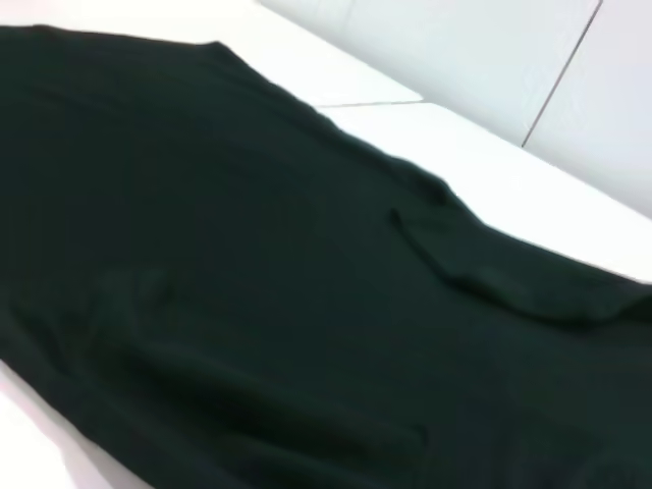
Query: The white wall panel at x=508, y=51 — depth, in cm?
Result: That's 95.4 centimeters.
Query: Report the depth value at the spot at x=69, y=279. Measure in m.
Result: It's 0.336 meters away.
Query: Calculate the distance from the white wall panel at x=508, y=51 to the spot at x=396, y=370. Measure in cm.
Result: That's roughly 73.5 centimeters.
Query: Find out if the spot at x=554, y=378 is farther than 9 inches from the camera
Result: yes
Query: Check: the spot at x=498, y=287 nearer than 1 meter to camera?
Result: yes
